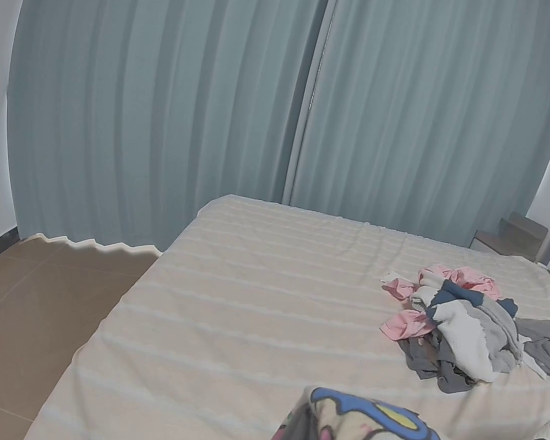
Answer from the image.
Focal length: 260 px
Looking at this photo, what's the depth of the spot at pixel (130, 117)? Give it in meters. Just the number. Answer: 1.21
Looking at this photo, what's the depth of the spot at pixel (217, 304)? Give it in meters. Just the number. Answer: 0.48
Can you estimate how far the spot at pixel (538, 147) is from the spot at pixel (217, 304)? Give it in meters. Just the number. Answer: 2.10
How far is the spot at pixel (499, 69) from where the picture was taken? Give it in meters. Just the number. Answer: 1.07
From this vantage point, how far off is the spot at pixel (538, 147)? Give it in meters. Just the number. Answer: 1.22
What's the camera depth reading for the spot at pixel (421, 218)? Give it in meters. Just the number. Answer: 1.39
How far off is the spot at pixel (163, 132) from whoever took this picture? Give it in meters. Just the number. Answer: 1.25
